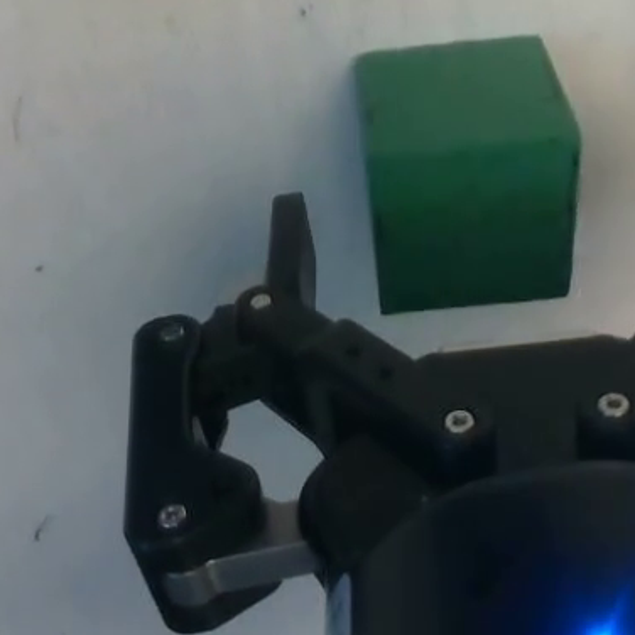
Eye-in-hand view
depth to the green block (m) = 0.232
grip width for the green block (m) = 0.048
